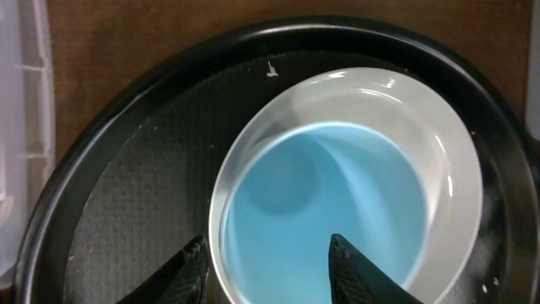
From the wrist camera, does the black tray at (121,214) show up left or right of the gripper?
left
How far forward is the black tray, measured from the fingertips along where the gripper points?
61mm
